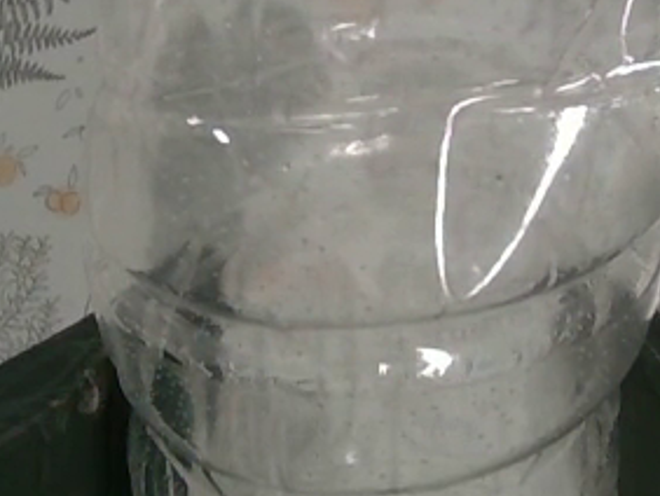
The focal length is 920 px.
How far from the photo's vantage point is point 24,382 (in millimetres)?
97

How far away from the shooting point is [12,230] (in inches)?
16.44

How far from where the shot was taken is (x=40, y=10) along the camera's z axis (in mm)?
428

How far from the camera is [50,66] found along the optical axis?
424 mm

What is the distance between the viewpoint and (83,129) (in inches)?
16.41

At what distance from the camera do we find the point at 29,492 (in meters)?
0.078

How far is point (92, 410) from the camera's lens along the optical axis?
0.303 ft

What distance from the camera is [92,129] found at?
1.365 feet

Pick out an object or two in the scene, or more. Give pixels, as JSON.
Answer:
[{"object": "colourless bottle", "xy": [389, 62]}]
